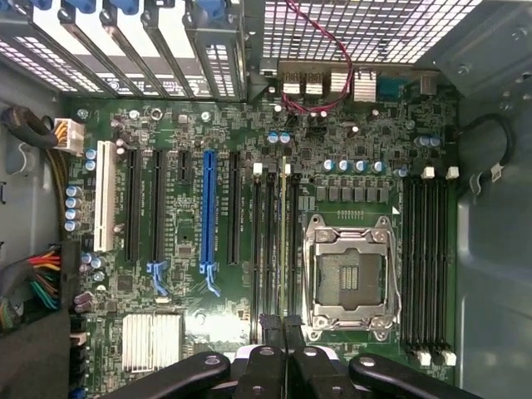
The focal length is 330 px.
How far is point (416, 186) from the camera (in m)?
0.27
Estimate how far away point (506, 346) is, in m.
0.22
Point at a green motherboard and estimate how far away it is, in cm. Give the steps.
Pixel: (264, 191)
Opposite edges: (83, 248), (453, 235)
Span in pixels = √((453 − 83)² + (248 − 235)²) = 370 px
Real span ≈ 30.5 cm
Depth = focal length × real span ÷ span in pixels = 330 × 30.5 ÷ 370 = 27.2 cm
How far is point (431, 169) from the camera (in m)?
0.26
